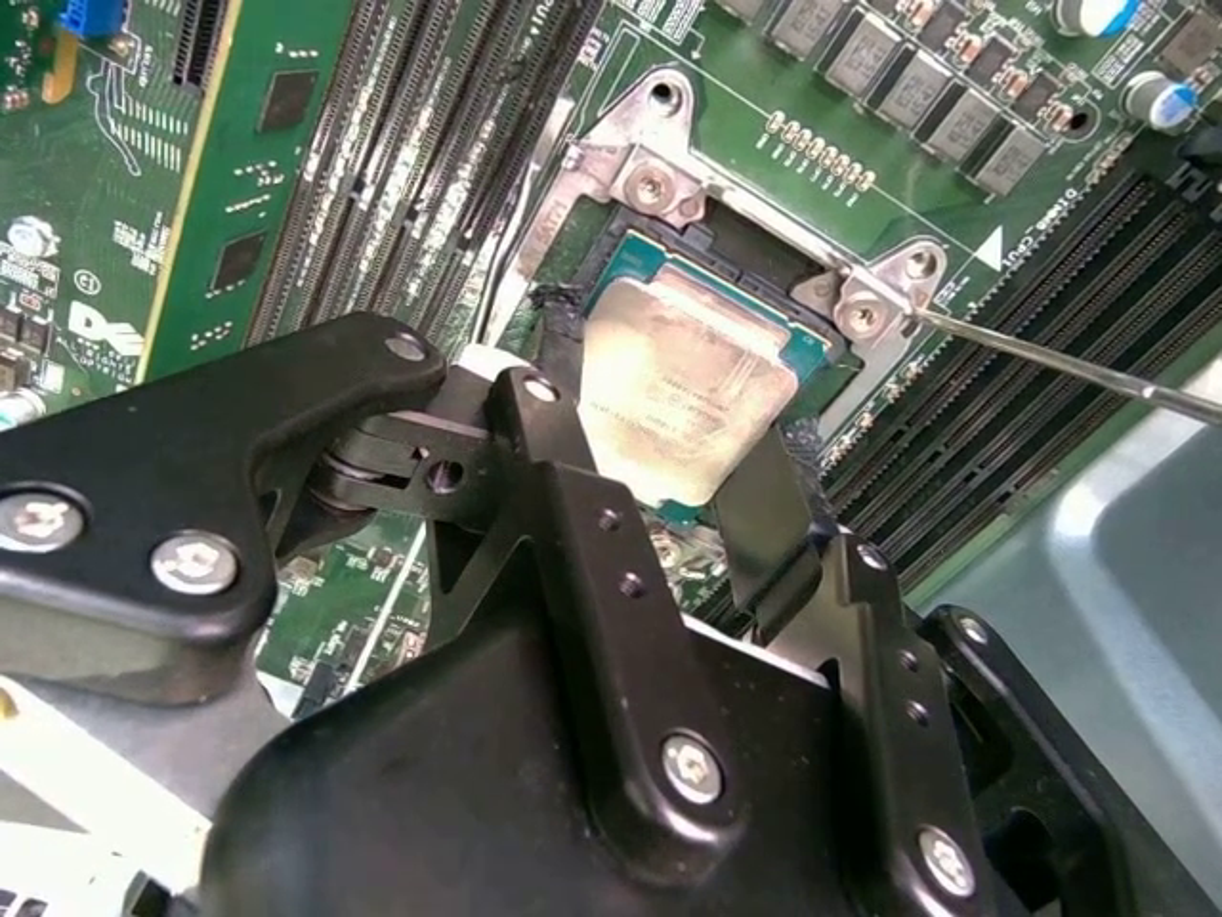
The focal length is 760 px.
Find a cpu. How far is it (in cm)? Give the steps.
Pixel: (686, 373)
Edge pixels: (584, 333), (760, 434)
Span in pixels = √((760 − 584)² + (434 − 333)²) = 203 px
Real span ≈ 4.1 cm
Distance from the camera = focal length × real span / span in pixels = 760 × 4.1 / 203 = 15.3 cm
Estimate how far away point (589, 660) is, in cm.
6.9
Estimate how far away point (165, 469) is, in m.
0.07
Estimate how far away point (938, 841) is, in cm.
7.0
